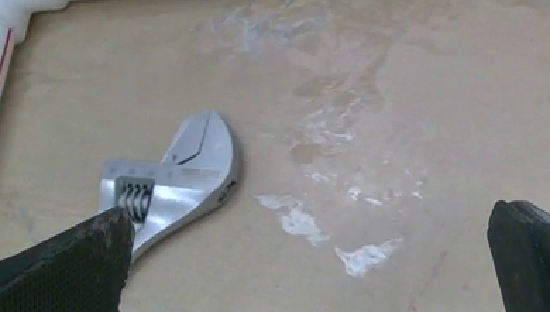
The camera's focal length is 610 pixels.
Which is nearest the camera out of point <518, 305> and the adjustable metal wrench at <175, 177>? Use a full sentence.

The nearer to the camera, of point <518, 305> and the adjustable metal wrench at <175, 177>, is point <518, 305>.

What depth does the camera see point <363, 95> at? Use a full sentence.

The camera is separated from point <363, 95> by 12.4 inches.

Give me the range from the camera to point <264, 195>. Use a full sentence.

Point <264, 195> lies at roughly 12.1 inches from the camera.

Length of the straight line joining the adjustable metal wrench at <175, 177> and point <363, 95>? Use a full sentence.

The adjustable metal wrench at <175, 177> and point <363, 95> sit about 4.1 inches from each other.

Where along the depth axis is point <184, 219>, counting from the camera? Use a full sentence.

Looking through the camera, point <184, 219> is about 11.8 inches away.

